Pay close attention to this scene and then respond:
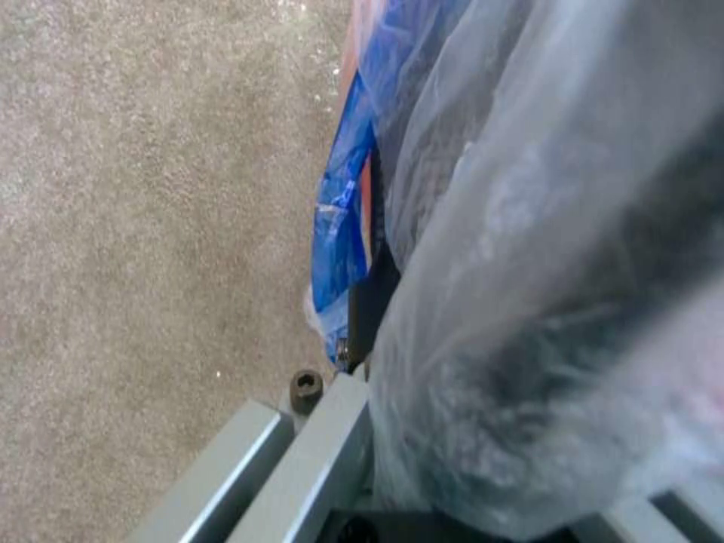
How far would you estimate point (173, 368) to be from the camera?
0.312 meters

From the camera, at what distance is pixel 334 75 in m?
0.358

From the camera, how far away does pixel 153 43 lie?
322 mm

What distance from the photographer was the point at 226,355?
0.323 meters

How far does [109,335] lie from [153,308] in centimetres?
3.7

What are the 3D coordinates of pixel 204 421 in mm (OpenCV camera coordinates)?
(-135, 97, 316)

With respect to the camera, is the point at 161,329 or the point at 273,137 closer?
the point at 161,329

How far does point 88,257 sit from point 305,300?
0.180 m

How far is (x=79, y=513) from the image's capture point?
29.1cm

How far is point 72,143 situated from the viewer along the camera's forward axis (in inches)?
11.91

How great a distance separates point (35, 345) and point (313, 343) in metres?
0.221

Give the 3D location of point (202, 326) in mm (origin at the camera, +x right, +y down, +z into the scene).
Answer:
(-138, 36, 319)

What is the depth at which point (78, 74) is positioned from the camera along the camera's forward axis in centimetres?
30.6

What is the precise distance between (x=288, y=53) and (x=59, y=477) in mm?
331

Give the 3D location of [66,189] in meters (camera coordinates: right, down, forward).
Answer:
(-0.243, -0.050, 0.300)

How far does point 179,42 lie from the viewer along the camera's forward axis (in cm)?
32.7

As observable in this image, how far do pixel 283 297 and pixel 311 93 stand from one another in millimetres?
148

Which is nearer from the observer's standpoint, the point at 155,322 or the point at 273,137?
the point at 155,322

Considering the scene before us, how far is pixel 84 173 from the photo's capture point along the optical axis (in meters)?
0.303

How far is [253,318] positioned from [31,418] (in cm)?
17.7
